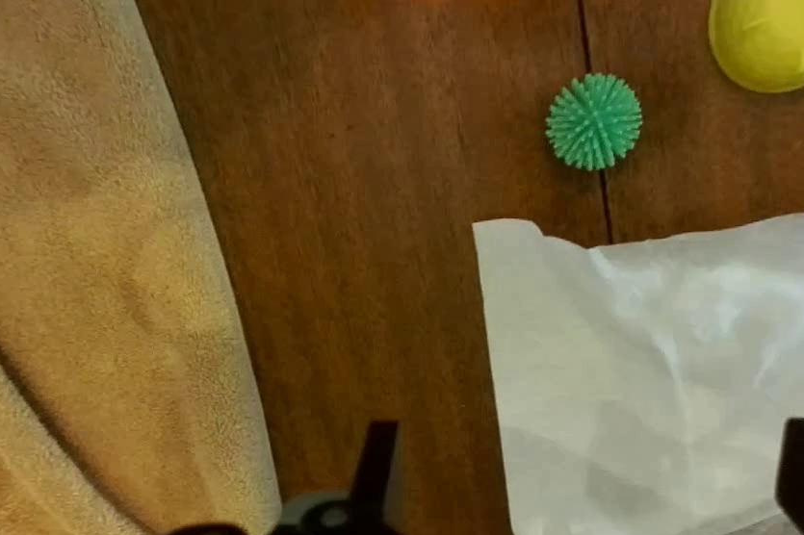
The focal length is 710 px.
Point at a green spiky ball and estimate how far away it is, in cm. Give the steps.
Position in the image: (596, 109)
Endpoints: (579, 167), (610, 75)
Size in the image = sqrt((610 - 579)**2 + (167 - 75)**2) = 97 px
Actual size ~ 3.8 cm
Distance = focal length * actual size / size in the image = 710 * 3.8 / 97 = 27.8 cm
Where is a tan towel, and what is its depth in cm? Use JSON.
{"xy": [53, 426], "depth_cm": 38.6}
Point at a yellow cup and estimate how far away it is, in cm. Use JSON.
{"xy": [780, 39], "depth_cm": 27.0}
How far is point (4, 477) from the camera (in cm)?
39.3
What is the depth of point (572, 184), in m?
0.326
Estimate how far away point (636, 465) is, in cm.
35.7
